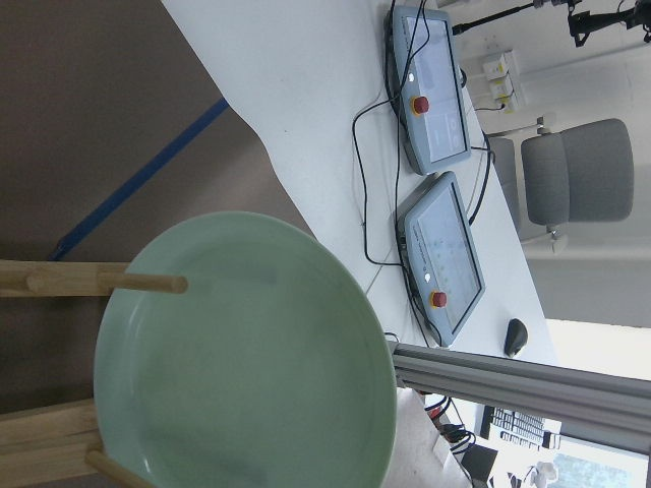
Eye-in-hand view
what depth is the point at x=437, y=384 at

57.5 centimeters.

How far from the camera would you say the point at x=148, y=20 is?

38.9 centimeters.

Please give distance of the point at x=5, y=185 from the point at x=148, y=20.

17.7 centimeters.

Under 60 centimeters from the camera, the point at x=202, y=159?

Yes.

